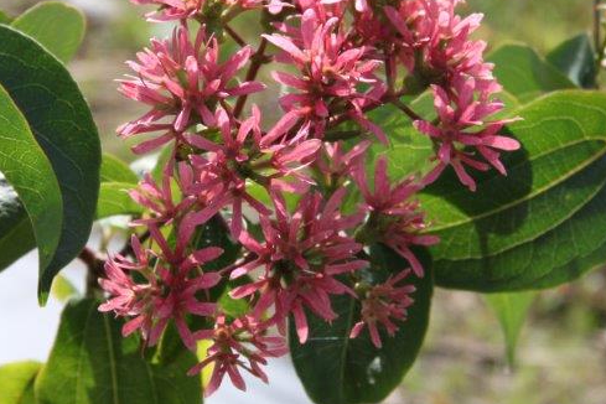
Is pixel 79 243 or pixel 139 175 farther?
pixel 139 175

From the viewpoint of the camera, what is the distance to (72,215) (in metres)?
0.53

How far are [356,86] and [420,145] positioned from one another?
1.6 inches

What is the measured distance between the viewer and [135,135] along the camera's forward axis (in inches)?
22.1

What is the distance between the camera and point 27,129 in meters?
0.51

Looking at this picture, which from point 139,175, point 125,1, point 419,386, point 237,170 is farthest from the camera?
point 125,1

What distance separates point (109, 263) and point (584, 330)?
187 cm

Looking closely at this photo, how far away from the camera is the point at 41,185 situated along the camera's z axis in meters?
0.51

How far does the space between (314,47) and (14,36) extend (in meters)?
0.13

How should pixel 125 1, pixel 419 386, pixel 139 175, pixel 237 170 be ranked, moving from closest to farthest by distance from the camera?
pixel 237 170, pixel 139 175, pixel 419 386, pixel 125 1

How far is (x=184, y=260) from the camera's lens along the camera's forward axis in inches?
20.6

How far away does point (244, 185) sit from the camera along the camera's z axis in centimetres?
51

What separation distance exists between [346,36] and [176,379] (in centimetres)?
18

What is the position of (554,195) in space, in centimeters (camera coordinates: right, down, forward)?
(11, 0, 62)

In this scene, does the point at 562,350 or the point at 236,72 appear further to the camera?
the point at 562,350

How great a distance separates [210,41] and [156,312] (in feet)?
0.36

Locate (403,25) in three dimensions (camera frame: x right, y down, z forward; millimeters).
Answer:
(40, -70, 542)

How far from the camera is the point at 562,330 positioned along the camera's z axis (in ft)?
7.64

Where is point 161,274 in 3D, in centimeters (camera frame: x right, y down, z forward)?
(-5, 3, 53)

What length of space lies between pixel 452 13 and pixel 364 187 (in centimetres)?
8

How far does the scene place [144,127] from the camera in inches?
20.1

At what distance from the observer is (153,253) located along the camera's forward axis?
0.53 metres
